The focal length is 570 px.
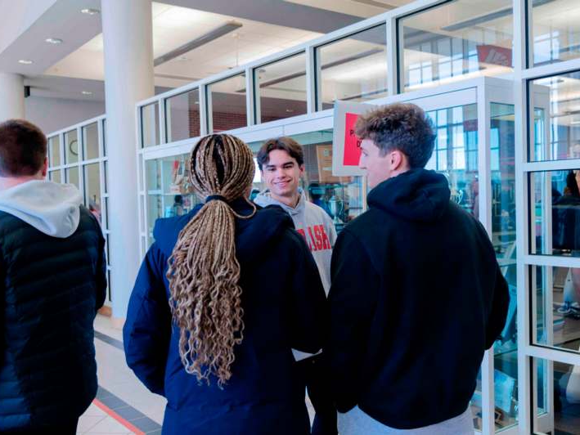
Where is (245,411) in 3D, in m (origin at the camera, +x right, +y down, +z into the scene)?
(-0.11, 0.47, 1.39)

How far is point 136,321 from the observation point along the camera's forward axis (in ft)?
4.99

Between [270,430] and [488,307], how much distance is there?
0.70m

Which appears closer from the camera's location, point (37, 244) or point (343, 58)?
point (37, 244)

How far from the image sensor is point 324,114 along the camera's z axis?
3628 millimetres

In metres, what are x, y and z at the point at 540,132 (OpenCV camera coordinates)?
(1.17, -0.40, 2.63)

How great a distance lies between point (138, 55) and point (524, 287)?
5077 millimetres

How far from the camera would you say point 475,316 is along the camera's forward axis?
4.82 ft

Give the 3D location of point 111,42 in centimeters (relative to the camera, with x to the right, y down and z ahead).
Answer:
(-196, -193, 630)

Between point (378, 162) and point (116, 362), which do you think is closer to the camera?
point (378, 162)

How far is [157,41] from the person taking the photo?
967 centimetres

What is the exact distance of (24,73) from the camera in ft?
33.9

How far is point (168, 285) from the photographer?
1490 millimetres

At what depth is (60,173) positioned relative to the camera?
8966 mm

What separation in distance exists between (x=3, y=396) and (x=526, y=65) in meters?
2.50

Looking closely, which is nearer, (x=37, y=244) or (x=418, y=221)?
(x=418, y=221)

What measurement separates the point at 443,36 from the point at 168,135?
11.5 feet

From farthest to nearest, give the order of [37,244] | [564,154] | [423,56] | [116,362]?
[116,362]
[423,56]
[564,154]
[37,244]

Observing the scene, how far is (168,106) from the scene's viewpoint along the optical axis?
581 centimetres

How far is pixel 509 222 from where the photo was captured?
2.73 meters

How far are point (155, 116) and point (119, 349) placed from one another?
2461mm

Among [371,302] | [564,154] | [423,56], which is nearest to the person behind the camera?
[371,302]

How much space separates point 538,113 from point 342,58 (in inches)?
59.9
